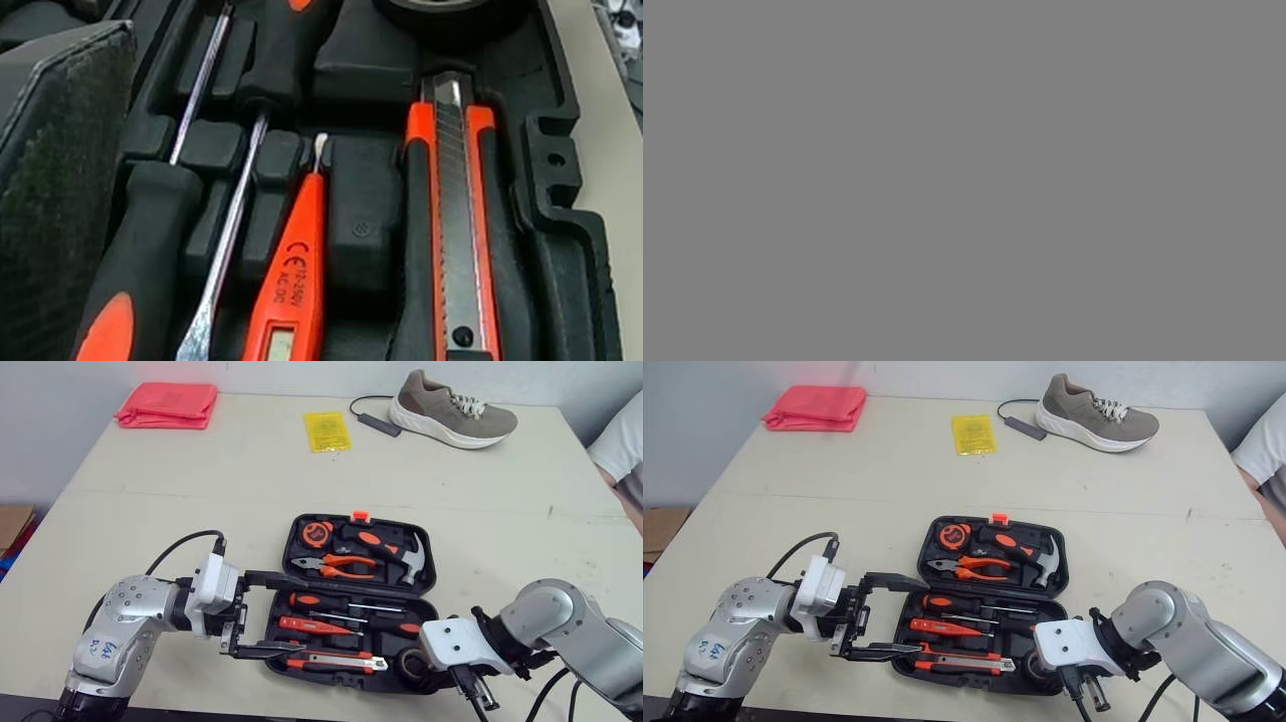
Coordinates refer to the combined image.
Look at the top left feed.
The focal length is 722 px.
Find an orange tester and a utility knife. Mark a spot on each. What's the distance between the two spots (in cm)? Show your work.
Orange tester: pixel (285, 301), depth: about 17.9 cm
Utility knife: pixel (461, 263), depth: about 19.0 cm
Offset across the image: about 4.6 cm
Depth offset = 19.0 - 17.9 = 1.1 cm
Total distance = sqrt(offset across the image^2 + depth offset^2) = sqrt(4.6^2 + 1.1^2) = 4.7 cm
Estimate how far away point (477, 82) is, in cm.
25.0
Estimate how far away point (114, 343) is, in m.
0.16
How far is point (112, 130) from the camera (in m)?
0.09
